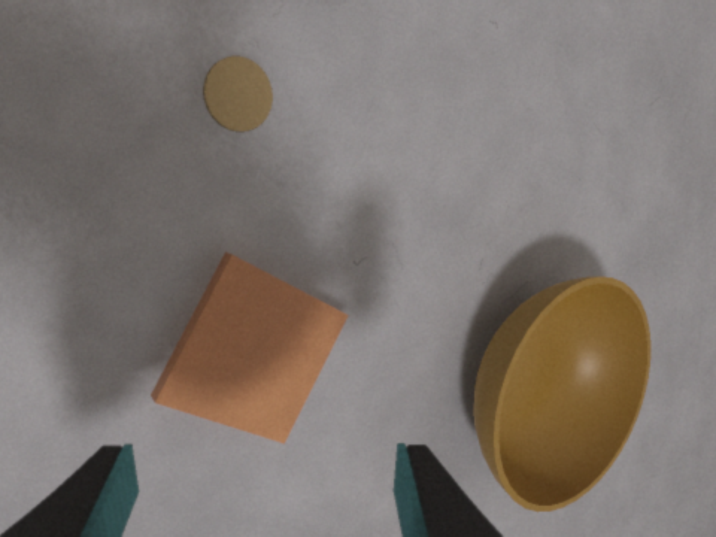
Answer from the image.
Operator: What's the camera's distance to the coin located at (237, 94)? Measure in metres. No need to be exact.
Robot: 0.16
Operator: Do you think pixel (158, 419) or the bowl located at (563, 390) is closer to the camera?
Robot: pixel (158, 419)
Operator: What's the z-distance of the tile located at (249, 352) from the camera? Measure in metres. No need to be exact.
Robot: 0.18
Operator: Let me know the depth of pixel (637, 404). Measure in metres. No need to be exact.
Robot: 0.28
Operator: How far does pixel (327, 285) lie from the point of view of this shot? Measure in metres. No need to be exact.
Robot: 0.20
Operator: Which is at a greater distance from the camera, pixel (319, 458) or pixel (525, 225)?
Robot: pixel (525, 225)
